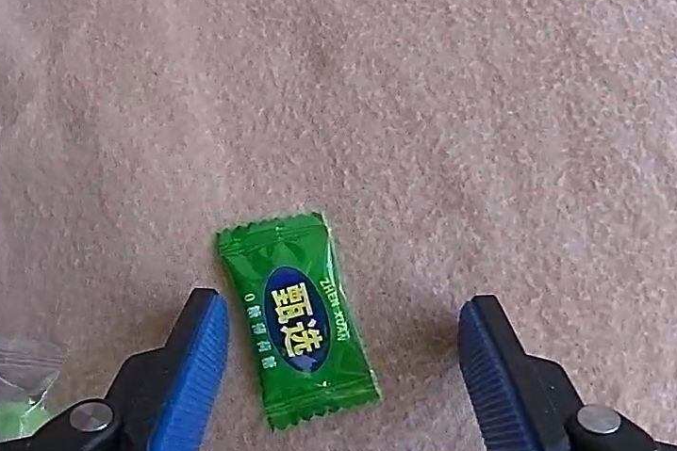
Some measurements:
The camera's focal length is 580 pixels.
As the image shows it, is the pink cloth at (x=535, y=17) left or right of the green snack packet at (x=284, y=272)? -> Right.
Please say whether the green snack packet at (x=284, y=272) is too wide for gripper fingers that open to 1 centimetre. -> Yes.
In image coordinates, must the pink cloth at (x=535, y=17) move up or down to reach the green snack packet at (x=284, y=272)? -> Down.
